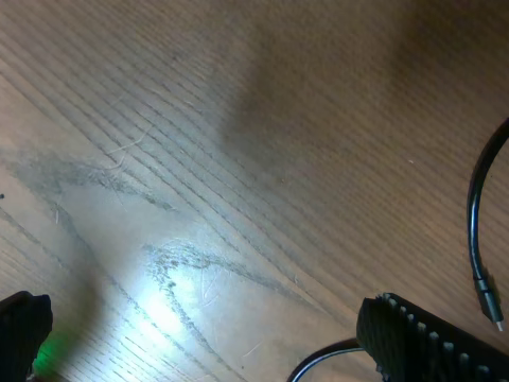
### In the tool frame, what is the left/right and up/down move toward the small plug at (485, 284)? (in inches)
right by 6.1 and down by 2.2

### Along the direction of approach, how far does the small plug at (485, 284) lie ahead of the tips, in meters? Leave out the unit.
0.076

